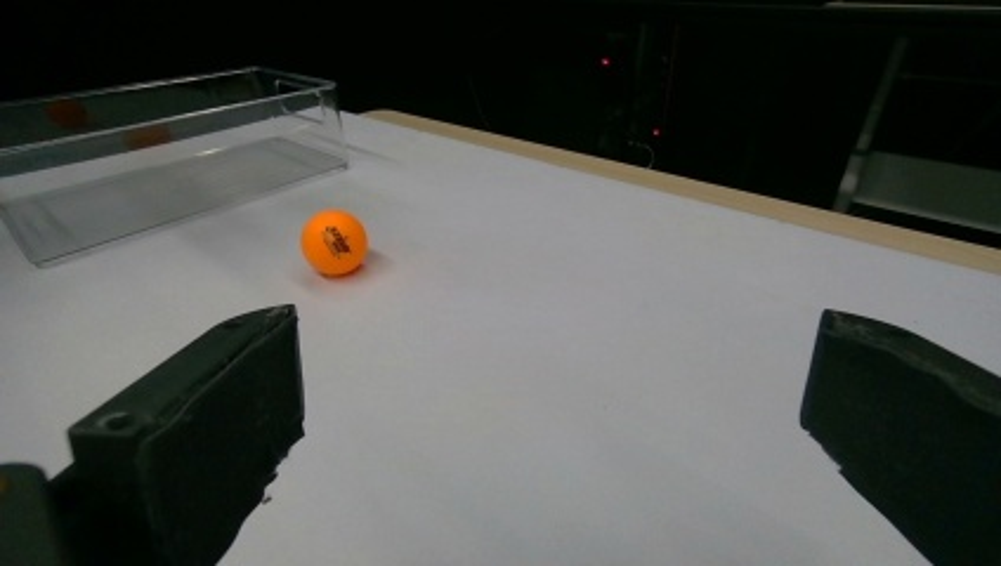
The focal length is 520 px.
What width must the gripper clear to close on the orange ping-pong ball at (336,239)?
1) 3.9 cm
2) 0.5 cm
3) 1.9 cm
4) 1.0 cm
Answer: 1) 3.9 cm
Find which of the orange ping-pong ball at (336,239) and the tray at (133,156) lies farther from the camera.
1) the tray
2) the orange ping-pong ball
Answer: 1) the tray
